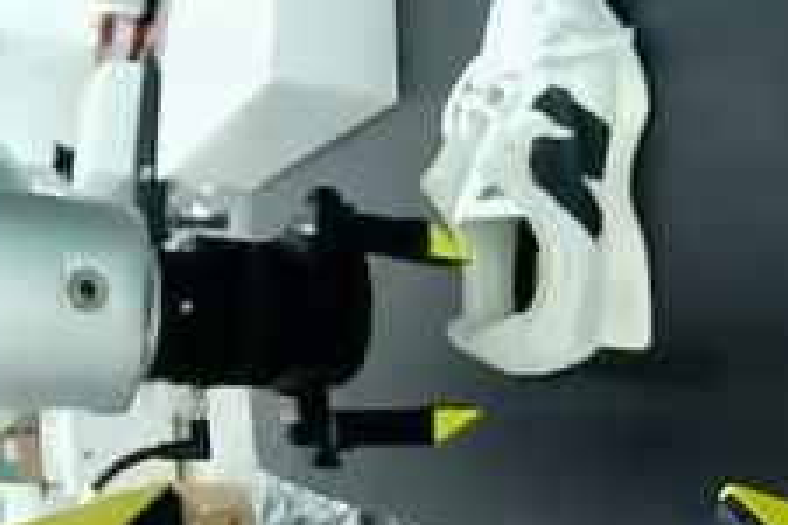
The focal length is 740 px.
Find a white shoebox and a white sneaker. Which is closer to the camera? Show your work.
White shoebox: at (281, 5), depth ~ 65.2 cm
White sneaker: at (530, 173), depth ~ 43.8 cm
Depths: 43.8 < 65.2
Answer: white sneaker
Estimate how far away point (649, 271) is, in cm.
46.4
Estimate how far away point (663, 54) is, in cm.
46.5
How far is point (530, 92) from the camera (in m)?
0.457
